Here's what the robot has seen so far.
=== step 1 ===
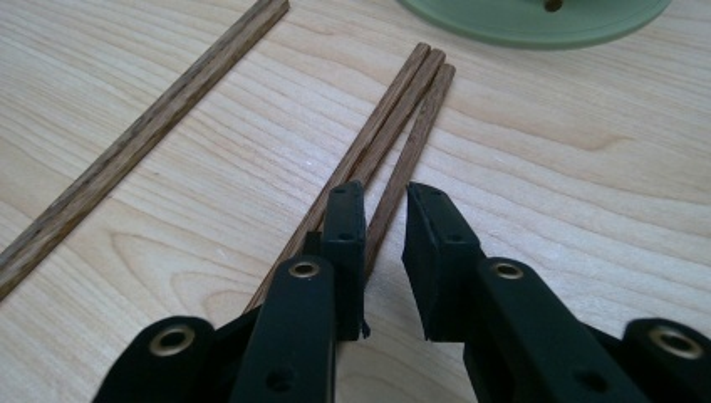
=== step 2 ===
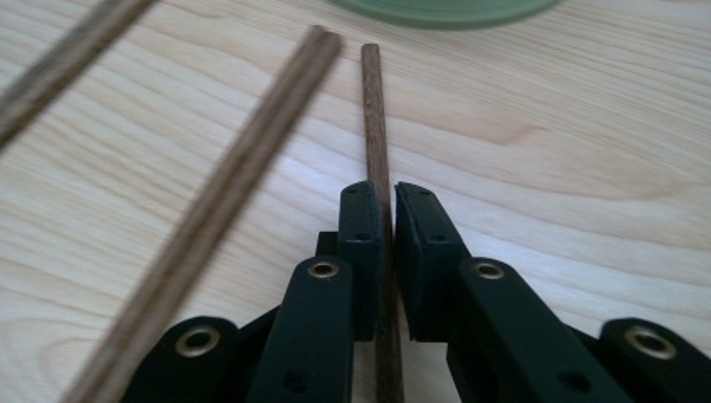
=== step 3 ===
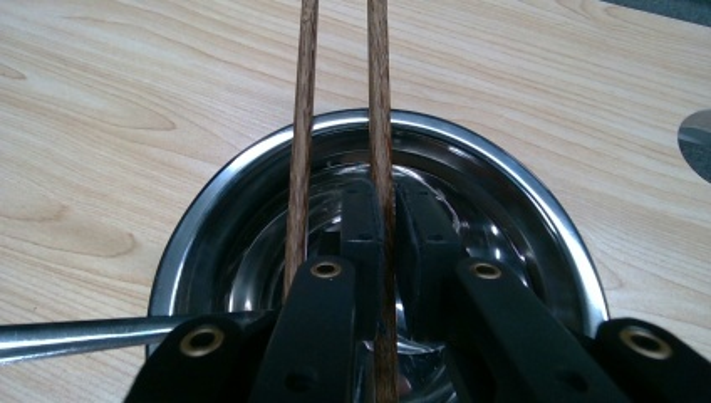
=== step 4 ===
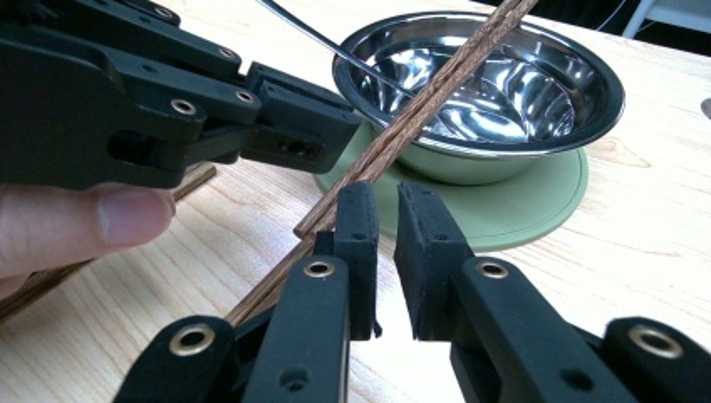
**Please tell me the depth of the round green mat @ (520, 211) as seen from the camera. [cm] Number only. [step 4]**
18.0

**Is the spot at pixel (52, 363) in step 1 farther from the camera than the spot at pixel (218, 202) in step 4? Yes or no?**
no

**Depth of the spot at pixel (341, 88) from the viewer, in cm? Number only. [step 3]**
20.3

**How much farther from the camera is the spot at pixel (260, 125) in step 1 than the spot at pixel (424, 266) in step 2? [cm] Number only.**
8.1

